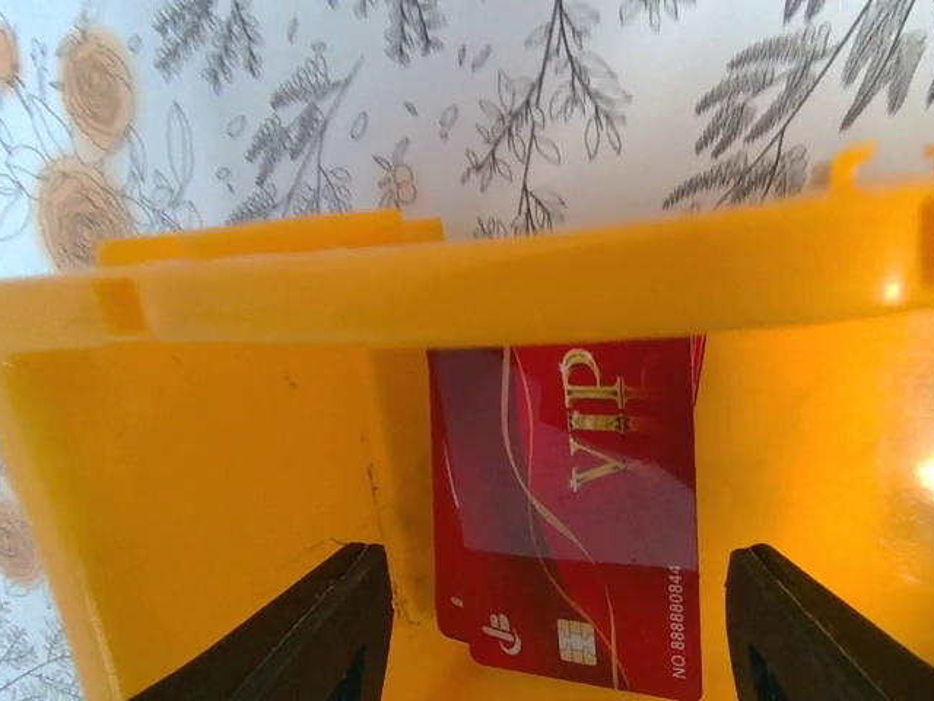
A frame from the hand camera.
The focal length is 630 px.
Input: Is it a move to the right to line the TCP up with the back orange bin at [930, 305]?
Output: yes
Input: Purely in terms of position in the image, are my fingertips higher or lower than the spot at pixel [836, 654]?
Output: higher
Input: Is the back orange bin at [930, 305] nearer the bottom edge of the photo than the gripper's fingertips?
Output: no
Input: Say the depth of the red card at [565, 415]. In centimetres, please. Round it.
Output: 13
